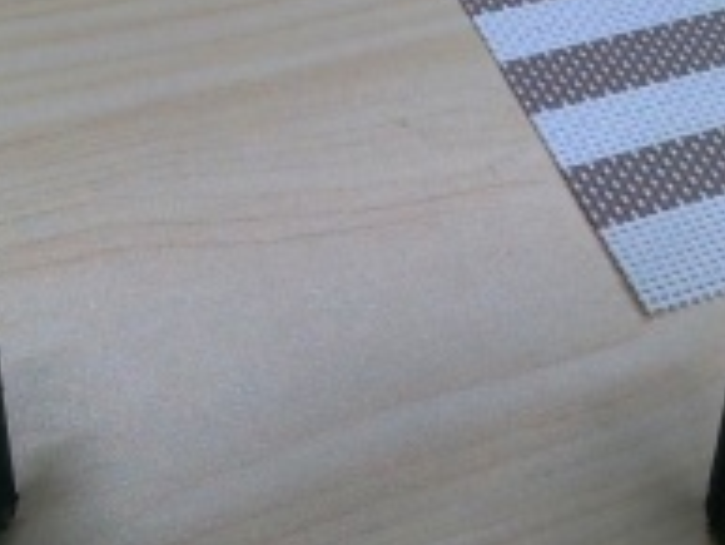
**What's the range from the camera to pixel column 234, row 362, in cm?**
11

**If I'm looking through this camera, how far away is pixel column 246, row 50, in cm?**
14

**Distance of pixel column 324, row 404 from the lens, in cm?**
11

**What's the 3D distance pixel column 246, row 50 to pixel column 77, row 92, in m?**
0.03

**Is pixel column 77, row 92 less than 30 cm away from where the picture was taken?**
Yes

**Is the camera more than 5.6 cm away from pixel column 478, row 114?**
Yes

